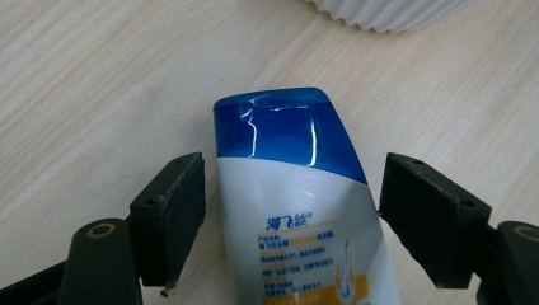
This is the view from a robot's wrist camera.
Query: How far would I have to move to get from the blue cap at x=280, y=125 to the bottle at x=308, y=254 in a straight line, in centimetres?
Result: 4.1 cm
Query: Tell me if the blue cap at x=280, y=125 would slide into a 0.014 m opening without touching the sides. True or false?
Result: false
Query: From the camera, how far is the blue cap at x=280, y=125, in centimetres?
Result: 8.8 cm
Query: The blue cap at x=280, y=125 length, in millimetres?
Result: 47 mm
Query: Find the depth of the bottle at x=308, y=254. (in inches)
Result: 3.3 in
